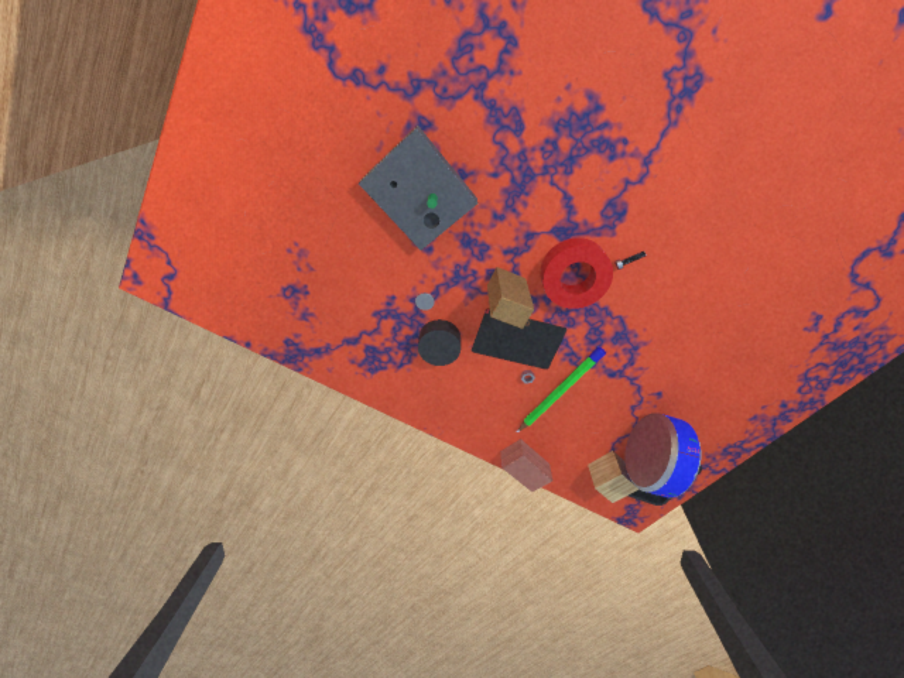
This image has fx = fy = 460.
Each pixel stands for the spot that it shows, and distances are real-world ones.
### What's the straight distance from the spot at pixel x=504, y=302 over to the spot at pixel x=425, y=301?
About 3.8 inches.

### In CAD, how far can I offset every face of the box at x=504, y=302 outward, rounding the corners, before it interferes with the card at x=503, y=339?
About 0.8 inches.

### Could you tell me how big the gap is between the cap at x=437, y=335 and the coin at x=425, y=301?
About 0.5 inches.

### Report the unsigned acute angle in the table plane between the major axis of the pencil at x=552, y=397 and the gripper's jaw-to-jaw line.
About 57 deg.

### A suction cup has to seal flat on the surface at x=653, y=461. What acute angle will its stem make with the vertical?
About 90 deg.

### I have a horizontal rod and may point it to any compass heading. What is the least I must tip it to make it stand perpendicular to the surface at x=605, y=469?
About 0 deg.

